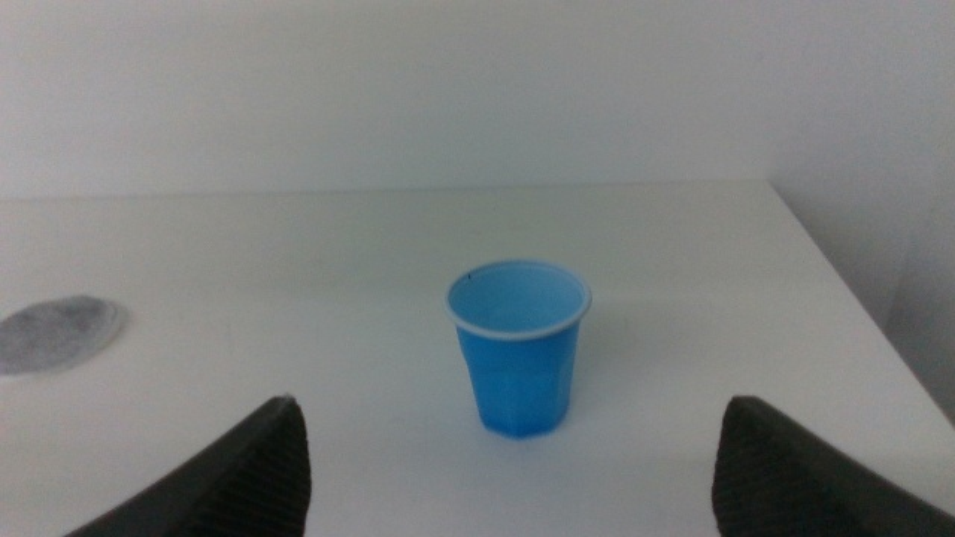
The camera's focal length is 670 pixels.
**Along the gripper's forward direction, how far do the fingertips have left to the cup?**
Approx. 228 mm.

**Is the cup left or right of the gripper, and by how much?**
It's 16 mm to the right.

